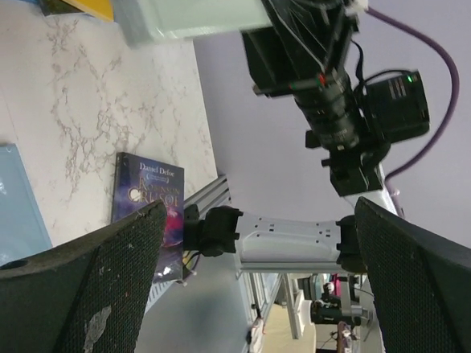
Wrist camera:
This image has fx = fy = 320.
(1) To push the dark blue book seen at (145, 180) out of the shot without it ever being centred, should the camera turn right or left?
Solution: right
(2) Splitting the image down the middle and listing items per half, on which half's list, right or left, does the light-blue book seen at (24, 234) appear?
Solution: left
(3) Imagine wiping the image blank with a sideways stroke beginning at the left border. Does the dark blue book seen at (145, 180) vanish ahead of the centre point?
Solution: yes
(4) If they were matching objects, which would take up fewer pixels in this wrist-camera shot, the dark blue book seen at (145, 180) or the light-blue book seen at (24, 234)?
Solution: the dark blue book
